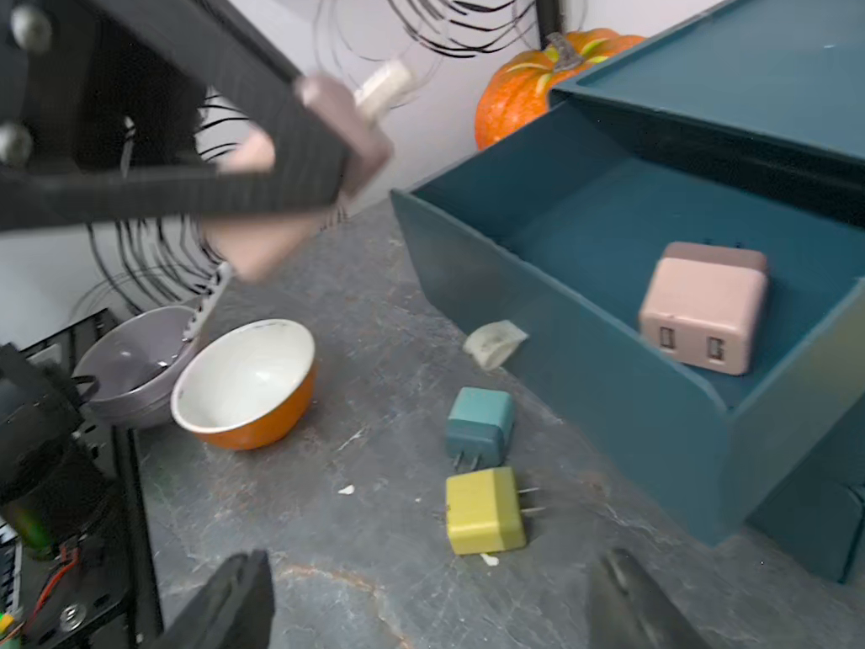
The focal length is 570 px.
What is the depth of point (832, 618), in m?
0.283
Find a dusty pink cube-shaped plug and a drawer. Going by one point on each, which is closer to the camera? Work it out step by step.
Dusty pink cube-shaped plug: pixel (705, 295), depth ~ 22.4 cm
Drawer: pixel (542, 228), depth ~ 33.3 cm
Comparison: 22.4 < 33.3
Closer to the camera: dusty pink cube-shaped plug
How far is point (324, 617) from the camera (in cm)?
34.4
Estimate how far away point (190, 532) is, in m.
0.416
